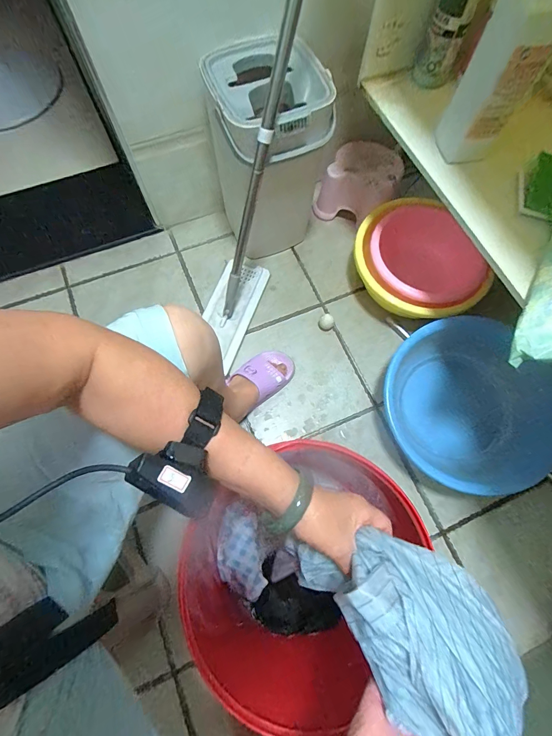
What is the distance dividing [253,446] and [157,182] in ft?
2.721

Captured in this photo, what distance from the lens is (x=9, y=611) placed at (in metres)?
0.324

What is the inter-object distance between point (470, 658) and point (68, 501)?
1.313ft

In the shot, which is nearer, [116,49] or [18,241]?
[116,49]

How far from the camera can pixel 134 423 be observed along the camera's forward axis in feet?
0.930

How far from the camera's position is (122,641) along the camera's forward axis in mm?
636

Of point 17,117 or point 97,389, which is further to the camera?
point 17,117

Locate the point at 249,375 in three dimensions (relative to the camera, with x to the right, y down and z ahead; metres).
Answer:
(-0.060, 0.017, 0.767)

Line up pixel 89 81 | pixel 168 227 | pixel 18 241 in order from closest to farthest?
1. pixel 89 81
2. pixel 168 227
3. pixel 18 241

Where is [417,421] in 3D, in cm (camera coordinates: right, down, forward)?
(33.6, 12.7, 80.3)

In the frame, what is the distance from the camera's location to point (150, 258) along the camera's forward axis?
36.27 inches

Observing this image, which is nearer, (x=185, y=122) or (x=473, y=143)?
(x=473, y=143)

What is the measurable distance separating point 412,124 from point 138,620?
3.594ft

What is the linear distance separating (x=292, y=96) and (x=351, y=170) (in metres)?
0.300

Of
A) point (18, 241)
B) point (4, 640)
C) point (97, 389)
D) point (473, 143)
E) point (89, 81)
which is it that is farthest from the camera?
point (18, 241)

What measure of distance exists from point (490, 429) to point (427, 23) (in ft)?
2.532

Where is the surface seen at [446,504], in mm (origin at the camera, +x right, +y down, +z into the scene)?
(374, 301, 745)

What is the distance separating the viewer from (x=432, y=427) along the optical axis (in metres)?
0.793

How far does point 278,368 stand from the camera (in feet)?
2.648

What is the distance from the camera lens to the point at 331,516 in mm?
319

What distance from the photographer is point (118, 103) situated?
35.33 inches

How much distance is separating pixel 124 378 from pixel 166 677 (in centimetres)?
68.3

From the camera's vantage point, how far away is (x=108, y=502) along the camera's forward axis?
0.422 meters
